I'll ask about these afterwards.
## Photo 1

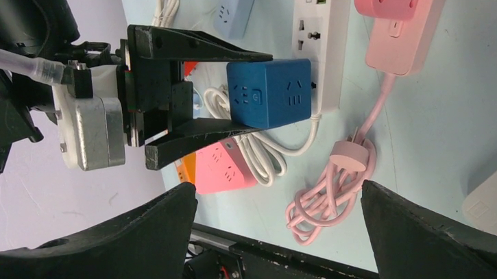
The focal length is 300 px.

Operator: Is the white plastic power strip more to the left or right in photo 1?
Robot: Right.
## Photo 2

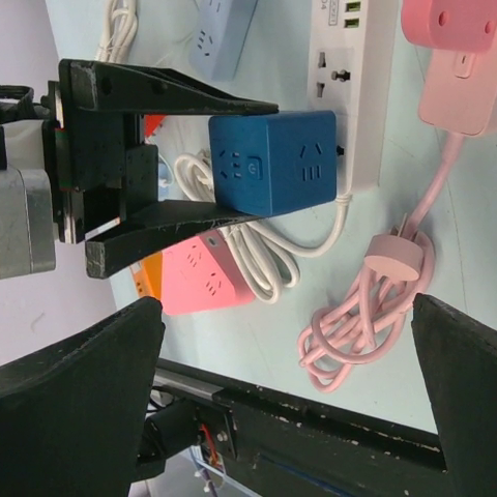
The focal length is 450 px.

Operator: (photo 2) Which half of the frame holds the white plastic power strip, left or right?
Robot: Right.
